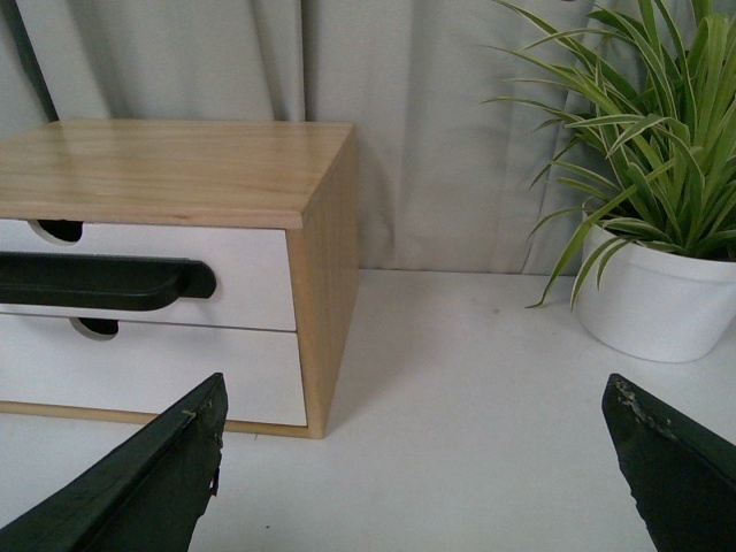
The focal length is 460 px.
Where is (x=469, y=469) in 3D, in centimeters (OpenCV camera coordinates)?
(8.2, 15.2, 36.7)

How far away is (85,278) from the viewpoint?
0.301 metres

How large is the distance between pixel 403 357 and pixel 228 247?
24.9 centimetres

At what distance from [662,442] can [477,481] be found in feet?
1.008

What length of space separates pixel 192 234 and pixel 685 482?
283 mm

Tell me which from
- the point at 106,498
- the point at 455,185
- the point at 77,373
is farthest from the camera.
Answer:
the point at 455,185

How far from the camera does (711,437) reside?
0.078 meters

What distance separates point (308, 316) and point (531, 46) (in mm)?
332

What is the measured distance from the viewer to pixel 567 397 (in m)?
0.435

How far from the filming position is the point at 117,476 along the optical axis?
6.8 cm

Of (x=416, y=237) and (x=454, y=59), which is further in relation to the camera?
(x=416, y=237)

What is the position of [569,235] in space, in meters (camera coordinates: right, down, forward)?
(0.256, -0.059, 0.581)

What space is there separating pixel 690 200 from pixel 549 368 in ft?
0.669

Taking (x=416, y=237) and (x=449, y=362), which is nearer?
(x=449, y=362)

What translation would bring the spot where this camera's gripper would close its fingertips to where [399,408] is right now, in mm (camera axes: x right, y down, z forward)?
(21, 95, 321)

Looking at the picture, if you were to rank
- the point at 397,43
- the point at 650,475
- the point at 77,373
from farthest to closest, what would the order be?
the point at 397,43 → the point at 77,373 → the point at 650,475

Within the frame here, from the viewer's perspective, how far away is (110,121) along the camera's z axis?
526 millimetres

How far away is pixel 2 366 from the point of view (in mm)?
385

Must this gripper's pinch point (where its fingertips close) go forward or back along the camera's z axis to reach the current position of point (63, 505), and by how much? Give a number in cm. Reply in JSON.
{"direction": "back", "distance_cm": 3.8}

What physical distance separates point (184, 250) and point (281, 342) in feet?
0.304

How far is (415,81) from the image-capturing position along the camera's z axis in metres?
0.500

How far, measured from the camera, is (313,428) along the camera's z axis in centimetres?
38.3

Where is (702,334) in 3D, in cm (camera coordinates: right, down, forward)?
(33.2, 5.2, 45.1)

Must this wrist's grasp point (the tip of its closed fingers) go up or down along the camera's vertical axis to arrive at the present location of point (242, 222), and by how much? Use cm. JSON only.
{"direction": "up", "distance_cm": 5.9}

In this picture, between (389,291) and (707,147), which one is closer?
(707,147)

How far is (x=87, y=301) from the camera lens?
0.289m

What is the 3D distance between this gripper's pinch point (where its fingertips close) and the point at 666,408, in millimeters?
50
